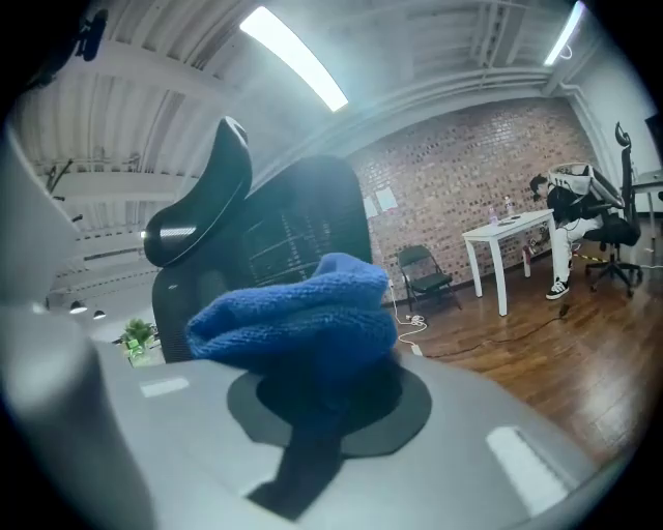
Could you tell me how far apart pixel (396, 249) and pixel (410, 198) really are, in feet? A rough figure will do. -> roughly 2 feet
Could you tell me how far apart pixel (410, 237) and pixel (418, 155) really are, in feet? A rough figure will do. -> roughly 4 feet
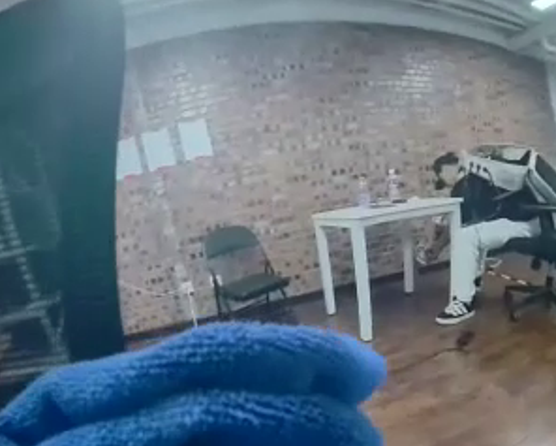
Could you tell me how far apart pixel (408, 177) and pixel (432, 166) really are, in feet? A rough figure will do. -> roughly 1 foot
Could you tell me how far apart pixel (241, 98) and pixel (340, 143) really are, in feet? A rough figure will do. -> roughly 3 feet
